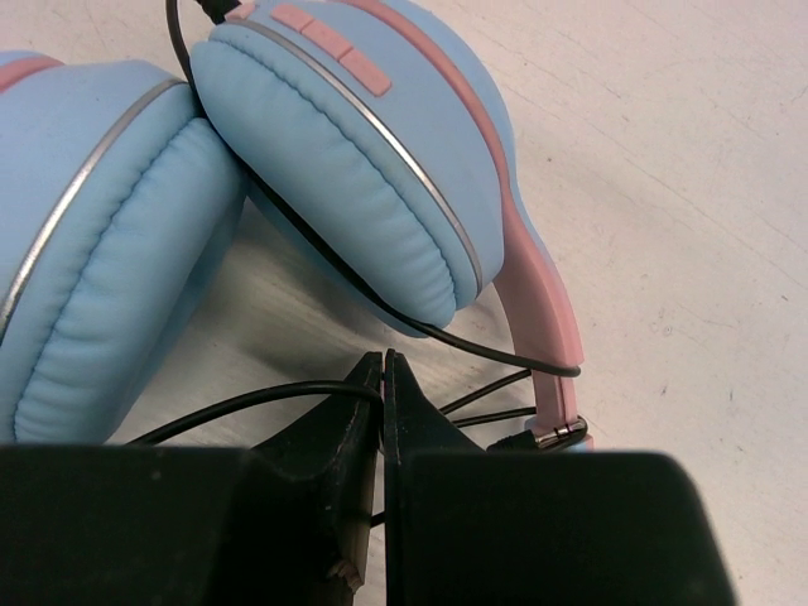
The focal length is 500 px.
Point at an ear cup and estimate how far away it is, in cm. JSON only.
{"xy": [133, 251], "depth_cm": 8.6}
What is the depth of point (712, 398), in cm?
19.1
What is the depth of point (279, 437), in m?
0.084
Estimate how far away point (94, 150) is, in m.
0.082
